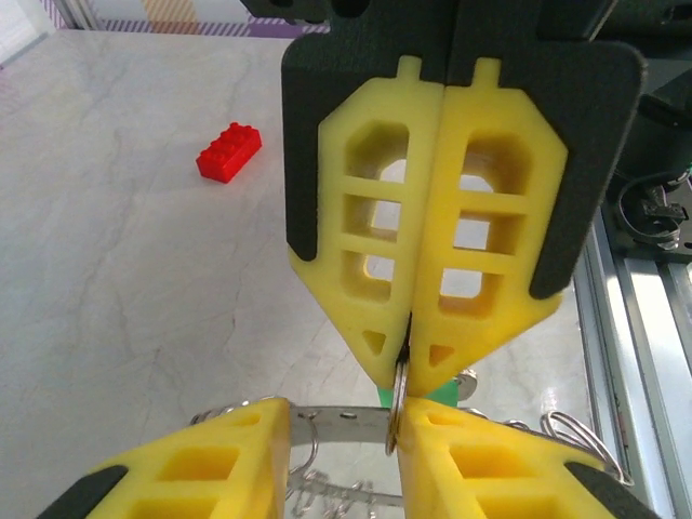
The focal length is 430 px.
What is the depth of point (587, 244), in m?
0.332
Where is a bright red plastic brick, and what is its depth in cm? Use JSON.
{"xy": [220, 162], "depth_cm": 38.7}
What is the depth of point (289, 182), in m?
0.078
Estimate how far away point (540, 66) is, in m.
0.061
